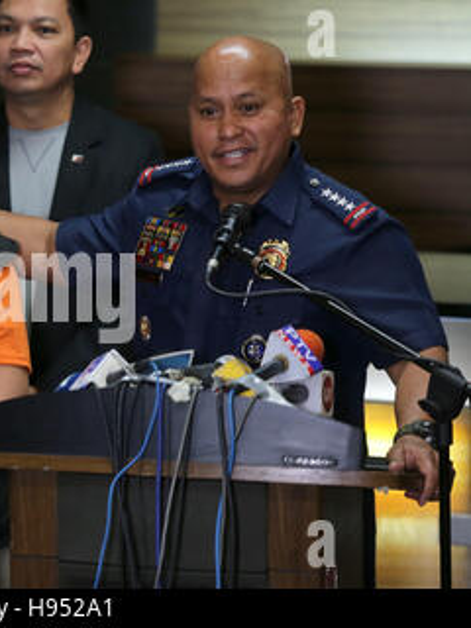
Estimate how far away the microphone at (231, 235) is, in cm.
418.7
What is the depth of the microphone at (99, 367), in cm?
425.8
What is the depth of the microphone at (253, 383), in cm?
403.9
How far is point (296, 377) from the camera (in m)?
4.164
